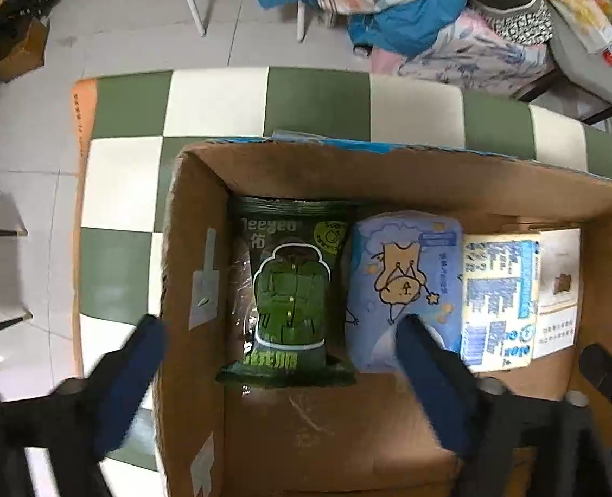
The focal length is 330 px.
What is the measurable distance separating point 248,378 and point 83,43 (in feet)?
4.513

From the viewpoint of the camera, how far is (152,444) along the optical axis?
0.226 metres

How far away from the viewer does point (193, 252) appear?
147 mm

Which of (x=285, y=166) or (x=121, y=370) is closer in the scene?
(x=121, y=370)

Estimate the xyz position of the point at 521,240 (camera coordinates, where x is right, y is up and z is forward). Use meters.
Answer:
(0.136, 0.002, 0.178)

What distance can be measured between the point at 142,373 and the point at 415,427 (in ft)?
0.714

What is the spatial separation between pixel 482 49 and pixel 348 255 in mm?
762

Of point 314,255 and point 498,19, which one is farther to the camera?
point 498,19

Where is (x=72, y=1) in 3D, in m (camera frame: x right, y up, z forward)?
(-0.989, 1.059, 0.869)

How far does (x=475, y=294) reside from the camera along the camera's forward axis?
0.184m

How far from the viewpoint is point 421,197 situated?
0.595ft

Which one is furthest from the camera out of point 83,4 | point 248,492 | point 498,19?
point 83,4

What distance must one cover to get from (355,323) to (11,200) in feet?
4.488

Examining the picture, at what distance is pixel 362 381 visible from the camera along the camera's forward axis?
0.725 ft

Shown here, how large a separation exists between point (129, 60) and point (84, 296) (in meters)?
1.048

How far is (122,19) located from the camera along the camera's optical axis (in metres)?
0.887

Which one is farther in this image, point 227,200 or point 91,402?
point 227,200

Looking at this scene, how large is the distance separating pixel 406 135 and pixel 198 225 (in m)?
0.161

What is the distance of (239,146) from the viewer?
0.119 meters

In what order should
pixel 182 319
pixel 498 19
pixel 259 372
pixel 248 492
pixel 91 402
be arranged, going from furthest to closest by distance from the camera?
pixel 498 19 > pixel 248 492 > pixel 259 372 > pixel 182 319 > pixel 91 402

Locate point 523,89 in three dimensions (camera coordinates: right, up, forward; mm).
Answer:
(676, 461, 769)

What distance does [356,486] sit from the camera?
22.1 cm

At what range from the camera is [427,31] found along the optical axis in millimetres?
573
